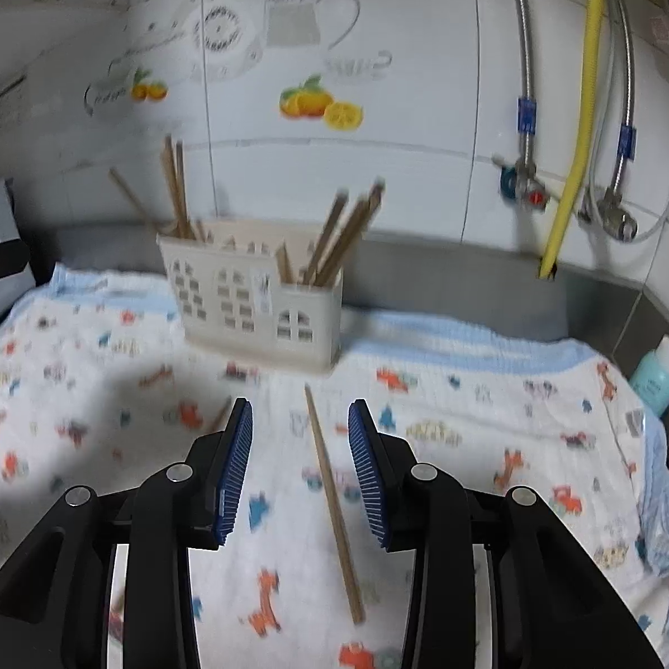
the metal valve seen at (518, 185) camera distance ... 28.8 cm
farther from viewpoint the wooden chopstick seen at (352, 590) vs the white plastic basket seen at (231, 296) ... the white plastic basket
